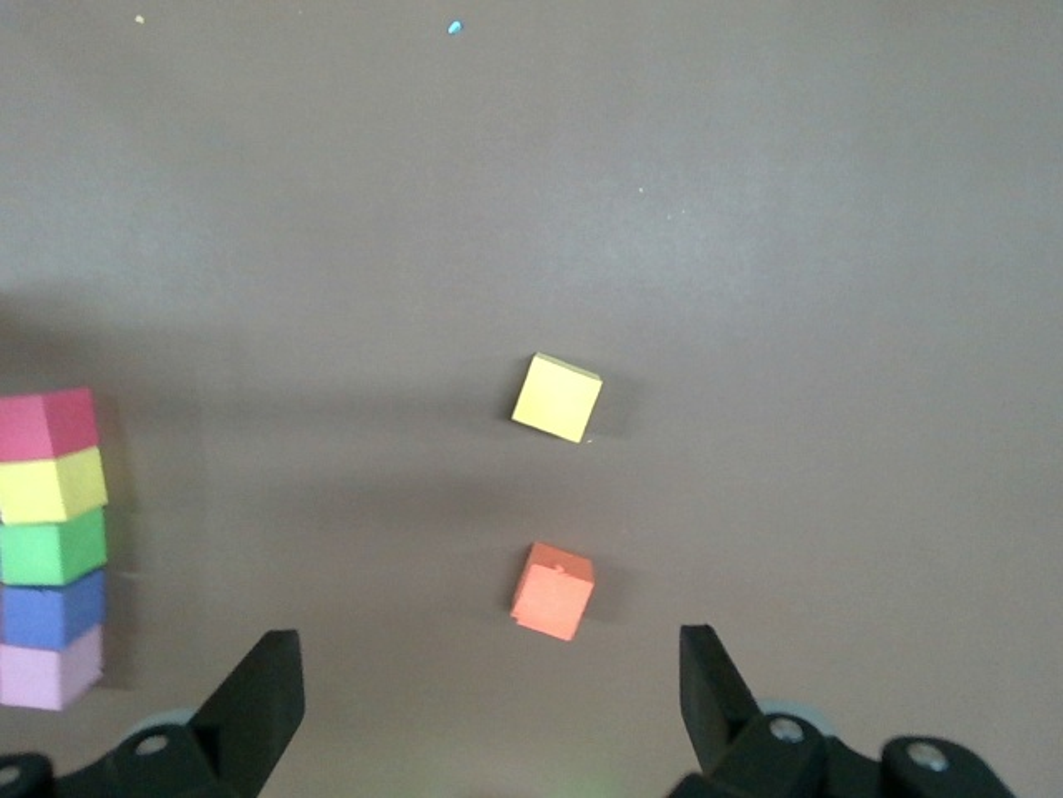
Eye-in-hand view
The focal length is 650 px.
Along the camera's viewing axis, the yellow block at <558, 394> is 56.0 cm out.
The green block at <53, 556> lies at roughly 59.6 cm from the camera.
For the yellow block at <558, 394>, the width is 6.1 cm.
